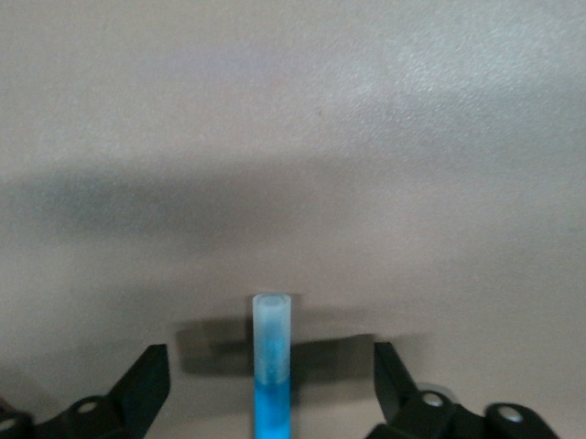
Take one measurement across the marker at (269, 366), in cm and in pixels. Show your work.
Physical span ≈ 1.5 cm
Edge pixels: (254, 366), (289, 366)
Span in pixels = 289 - 254 = 35 px
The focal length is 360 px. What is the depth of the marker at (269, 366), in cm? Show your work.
Distance = focal length × physical span / span in pixels = 360 × 1.5 / 35 = 15.4 cm
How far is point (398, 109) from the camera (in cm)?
13.1
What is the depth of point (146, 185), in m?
0.140
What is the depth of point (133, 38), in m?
0.128
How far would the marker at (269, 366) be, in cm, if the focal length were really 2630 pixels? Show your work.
Distance = focal length × physical span / span in pixels = 2630 × 1.5 / 35 = 112.7 cm
